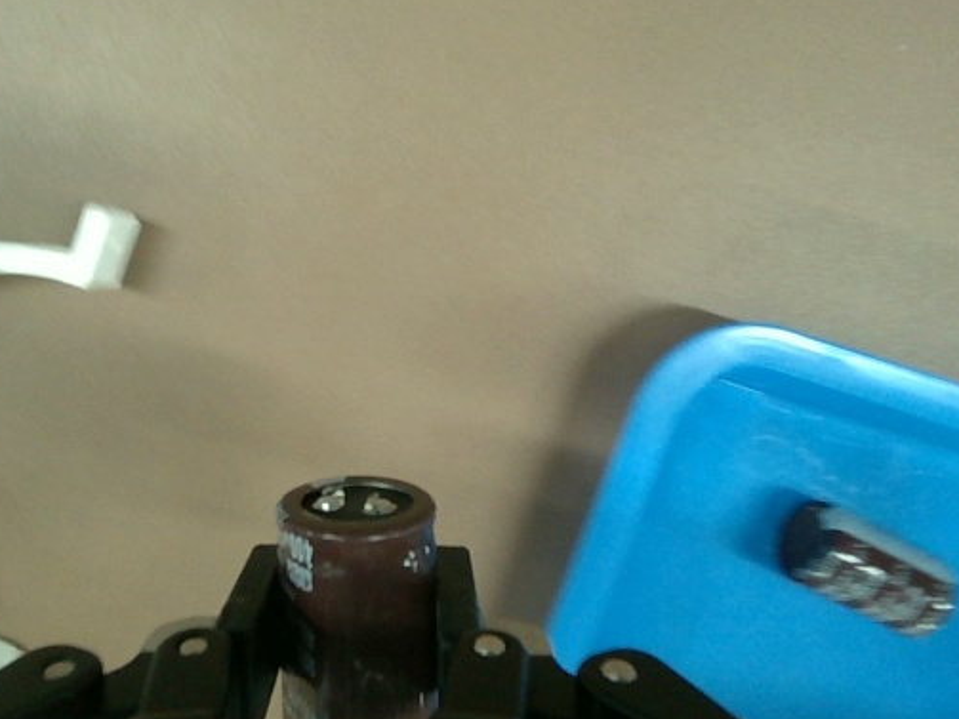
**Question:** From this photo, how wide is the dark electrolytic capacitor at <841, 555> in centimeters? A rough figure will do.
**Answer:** Roughly 3 cm

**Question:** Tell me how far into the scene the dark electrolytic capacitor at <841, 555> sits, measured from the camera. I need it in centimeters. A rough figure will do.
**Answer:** Roughly 24 cm

